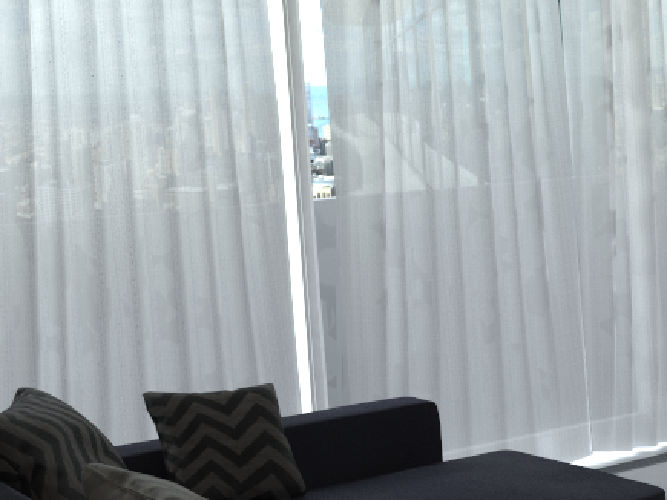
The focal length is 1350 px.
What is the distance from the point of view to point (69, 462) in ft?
11.4

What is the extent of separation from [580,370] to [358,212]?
4.00 feet

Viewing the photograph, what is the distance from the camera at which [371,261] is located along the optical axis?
504 cm

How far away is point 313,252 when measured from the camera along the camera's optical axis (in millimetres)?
5077

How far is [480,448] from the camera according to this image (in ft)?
17.5

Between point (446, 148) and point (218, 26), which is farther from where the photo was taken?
point (446, 148)

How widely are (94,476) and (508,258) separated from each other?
110 inches

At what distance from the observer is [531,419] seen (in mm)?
5400

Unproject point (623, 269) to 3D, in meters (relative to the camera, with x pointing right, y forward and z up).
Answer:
(1.22, 5.65, -0.08)

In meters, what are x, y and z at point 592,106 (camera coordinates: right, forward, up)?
(1.08, 5.57, 0.60)

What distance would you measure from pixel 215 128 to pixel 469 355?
1.36 metres

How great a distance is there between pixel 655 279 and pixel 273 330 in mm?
1763

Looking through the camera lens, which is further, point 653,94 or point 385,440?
point 653,94

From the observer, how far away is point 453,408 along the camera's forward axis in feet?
17.2

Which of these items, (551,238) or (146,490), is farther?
(551,238)

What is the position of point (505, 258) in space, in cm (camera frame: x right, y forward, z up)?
(69, 537, -3)

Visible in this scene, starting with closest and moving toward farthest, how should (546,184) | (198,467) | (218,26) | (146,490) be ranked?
1. (146,490)
2. (198,467)
3. (218,26)
4. (546,184)

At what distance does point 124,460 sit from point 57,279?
81cm

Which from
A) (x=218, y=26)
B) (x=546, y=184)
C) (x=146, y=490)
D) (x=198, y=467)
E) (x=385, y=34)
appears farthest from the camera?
(x=546, y=184)

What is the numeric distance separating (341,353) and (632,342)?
1.30 m

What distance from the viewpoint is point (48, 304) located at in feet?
15.0

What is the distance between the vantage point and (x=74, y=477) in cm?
346

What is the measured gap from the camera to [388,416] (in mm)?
4402
